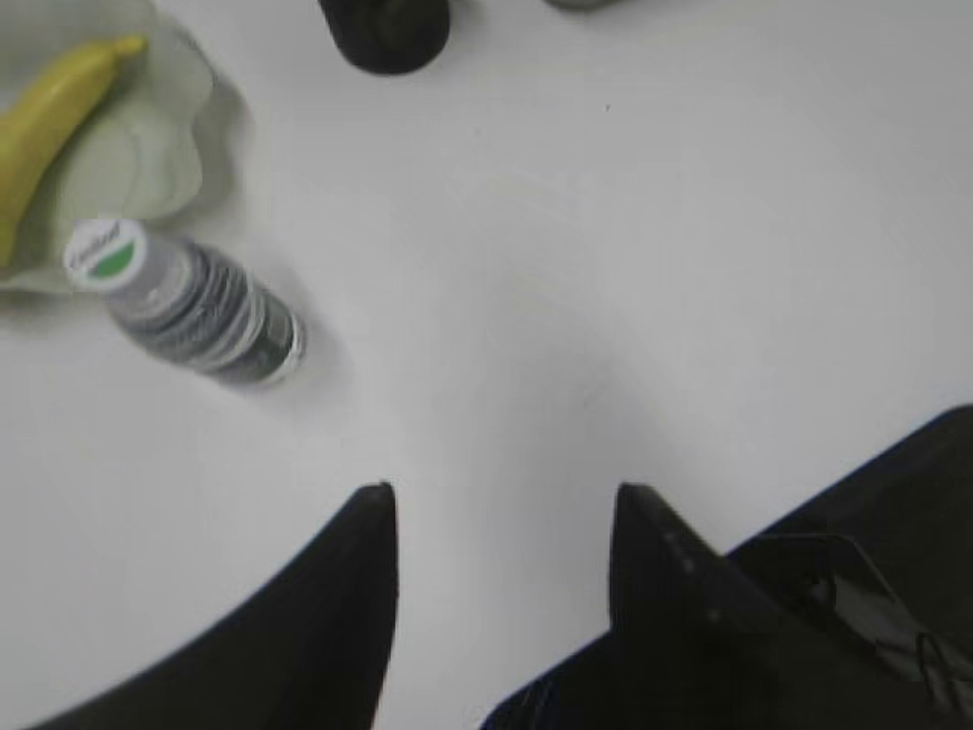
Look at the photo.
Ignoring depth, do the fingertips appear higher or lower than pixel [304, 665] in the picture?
higher
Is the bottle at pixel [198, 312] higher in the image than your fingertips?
yes
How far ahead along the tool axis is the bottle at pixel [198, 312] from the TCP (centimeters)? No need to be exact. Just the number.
19
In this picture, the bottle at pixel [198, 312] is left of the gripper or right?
left
